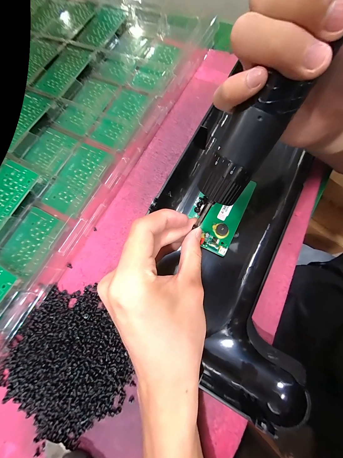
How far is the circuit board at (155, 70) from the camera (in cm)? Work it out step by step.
Opposite edges: (165, 44), (145, 90)
True size ≈ 8.6 cm
Apparent size = √((165 - 145)² + (90 - 44)²) = 50 px
Focal length ≈ 190 px
Depth = focal length · true size / apparent size = 190 · 8.6 / 50 = 32.7 cm
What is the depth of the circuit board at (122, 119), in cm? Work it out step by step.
Opposite edges: (138, 92), (105, 145)
True size ≈ 9.6 cm
Apparent size = √((138 - 105)² + (145 - 92)²) = 62 px
Depth = focal length · true size / apparent size = 190 · 9.6 / 62 = 29.4 cm
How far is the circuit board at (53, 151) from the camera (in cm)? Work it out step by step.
Opposite edges: (63, 133), (37, 169)
True size ≈ 6.7 cm
Apparent size = √((63 - 37)² + (169 - 133)²) = 44 px
Depth = focal length · true size / apparent size = 190 · 6.7 / 44 = 28.9 cm
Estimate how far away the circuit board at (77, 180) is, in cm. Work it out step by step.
Opposite edges: (98, 148), (56, 210)
True size ≈ 10.6 cm
Apparent size = √((98 - 56)² + (210 - 148)²) = 75 px
Depth = focal length · true size / apparent size = 190 · 10.6 / 75 = 26.9 cm
